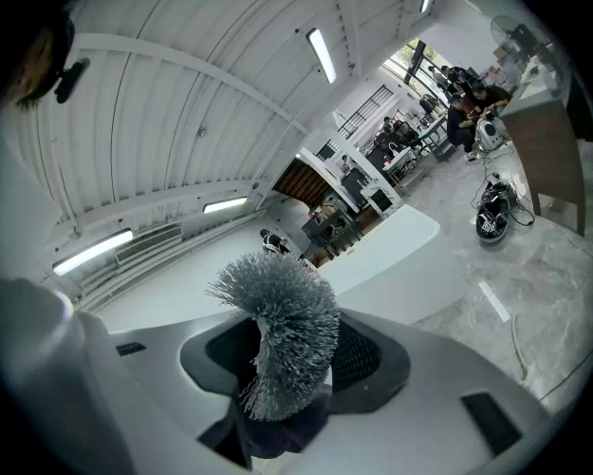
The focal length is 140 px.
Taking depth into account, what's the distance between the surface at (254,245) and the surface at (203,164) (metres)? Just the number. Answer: 2.57
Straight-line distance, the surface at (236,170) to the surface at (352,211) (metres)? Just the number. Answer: 2.93
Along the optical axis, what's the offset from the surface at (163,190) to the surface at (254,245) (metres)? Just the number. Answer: 2.48
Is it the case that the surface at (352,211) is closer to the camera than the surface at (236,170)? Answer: no
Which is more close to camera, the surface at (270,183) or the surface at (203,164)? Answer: surface at (203,164)
